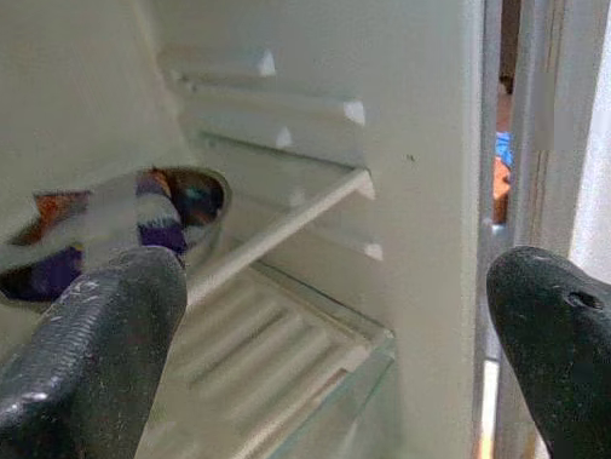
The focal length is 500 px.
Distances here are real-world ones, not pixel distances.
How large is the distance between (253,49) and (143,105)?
0.159 m

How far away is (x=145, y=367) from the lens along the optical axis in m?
0.082

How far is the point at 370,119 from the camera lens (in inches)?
13.93

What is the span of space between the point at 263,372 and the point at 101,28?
344mm

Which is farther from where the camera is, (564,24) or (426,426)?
(426,426)

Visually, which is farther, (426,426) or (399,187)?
(426,426)

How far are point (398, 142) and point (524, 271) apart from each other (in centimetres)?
26.9

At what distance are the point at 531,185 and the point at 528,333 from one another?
24.5cm

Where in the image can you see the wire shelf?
(266,235)

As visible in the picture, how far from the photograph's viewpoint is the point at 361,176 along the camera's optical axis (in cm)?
37.7

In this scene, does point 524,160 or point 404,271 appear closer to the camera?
point 524,160

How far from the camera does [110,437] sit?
2.75 inches

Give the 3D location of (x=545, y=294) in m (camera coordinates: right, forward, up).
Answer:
(0.040, 0.081, -0.011)

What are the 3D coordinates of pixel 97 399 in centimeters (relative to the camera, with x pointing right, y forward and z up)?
(-2.8, 6.5, -2.3)

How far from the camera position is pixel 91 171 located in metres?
0.476

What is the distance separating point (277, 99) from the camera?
407 millimetres

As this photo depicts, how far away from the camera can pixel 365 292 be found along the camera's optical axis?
1.551ft

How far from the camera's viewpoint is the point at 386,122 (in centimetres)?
34.6
